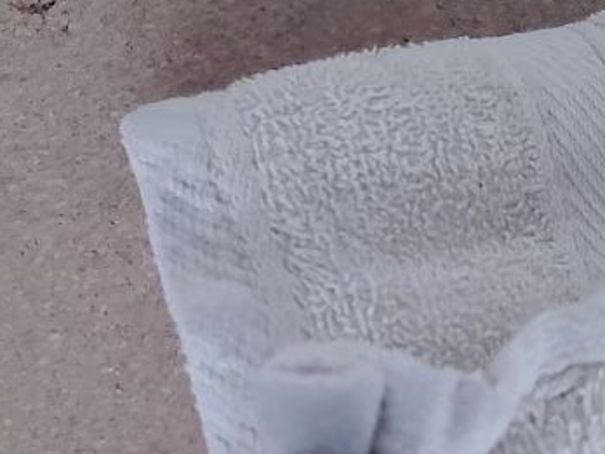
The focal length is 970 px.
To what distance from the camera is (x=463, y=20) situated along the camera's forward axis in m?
0.181

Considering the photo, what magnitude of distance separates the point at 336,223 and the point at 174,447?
69 millimetres

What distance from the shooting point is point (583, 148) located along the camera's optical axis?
0.455 ft

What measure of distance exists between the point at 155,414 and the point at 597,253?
91 millimetres

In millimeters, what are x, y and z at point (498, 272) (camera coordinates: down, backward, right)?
(6, -136, 28)

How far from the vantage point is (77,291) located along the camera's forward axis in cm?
17.9

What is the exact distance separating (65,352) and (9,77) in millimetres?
54

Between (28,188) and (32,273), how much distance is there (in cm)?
1.6

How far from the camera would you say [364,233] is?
0.137 metres

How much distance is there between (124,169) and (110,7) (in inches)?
1.24

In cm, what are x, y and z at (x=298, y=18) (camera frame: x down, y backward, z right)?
(-4.0, -17.9, -0.1)

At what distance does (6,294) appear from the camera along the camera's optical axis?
178 mm

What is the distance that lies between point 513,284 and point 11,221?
9.7cm

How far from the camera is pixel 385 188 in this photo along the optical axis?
13.7 centimetres

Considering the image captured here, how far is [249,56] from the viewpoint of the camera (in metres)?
0.179

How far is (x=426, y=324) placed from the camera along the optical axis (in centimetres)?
13.2

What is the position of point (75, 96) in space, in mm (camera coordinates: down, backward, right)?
(-25, -177, -43)

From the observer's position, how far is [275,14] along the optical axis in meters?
0.179
